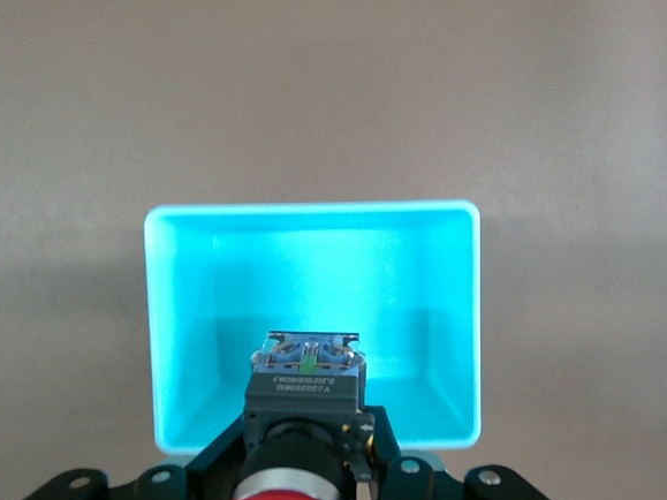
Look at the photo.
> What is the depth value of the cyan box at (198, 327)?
23.6 cm
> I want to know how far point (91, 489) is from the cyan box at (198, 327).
13.4 cm
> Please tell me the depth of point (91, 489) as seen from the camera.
10.4 cm
